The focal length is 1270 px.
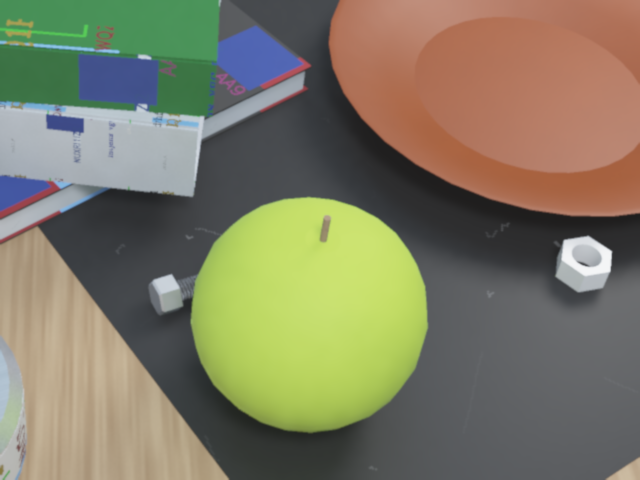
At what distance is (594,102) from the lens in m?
0.583

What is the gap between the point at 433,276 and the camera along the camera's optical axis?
1.644ft

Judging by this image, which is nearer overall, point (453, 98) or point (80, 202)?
point (80, 202)

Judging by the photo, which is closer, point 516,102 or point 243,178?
point 243,178

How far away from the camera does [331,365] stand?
15.56 inches

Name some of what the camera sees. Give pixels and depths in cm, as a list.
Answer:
- nut (579, 272): 49.9 cm

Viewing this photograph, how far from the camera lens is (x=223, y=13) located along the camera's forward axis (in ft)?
1.892

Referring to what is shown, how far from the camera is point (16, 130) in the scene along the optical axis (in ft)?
1.550

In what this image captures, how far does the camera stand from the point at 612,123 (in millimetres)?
574

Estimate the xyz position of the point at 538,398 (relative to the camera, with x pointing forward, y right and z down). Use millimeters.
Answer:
(466, 80, 58)

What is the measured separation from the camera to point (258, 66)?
1.818ft

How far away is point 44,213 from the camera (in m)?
0.494

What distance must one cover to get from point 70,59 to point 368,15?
0.587ft

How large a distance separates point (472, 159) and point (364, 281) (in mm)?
155

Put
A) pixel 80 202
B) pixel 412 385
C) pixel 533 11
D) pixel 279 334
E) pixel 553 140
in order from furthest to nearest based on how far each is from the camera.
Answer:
pixel 533 11
pixel 553 140
pixel 80 202
pixel 412 385
pixel 279 334

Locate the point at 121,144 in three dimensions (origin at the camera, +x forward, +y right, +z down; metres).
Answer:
(0.476, -0.074, -0.036)

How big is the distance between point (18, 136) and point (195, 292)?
10.5 cm

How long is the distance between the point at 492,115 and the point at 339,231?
7.13 inches
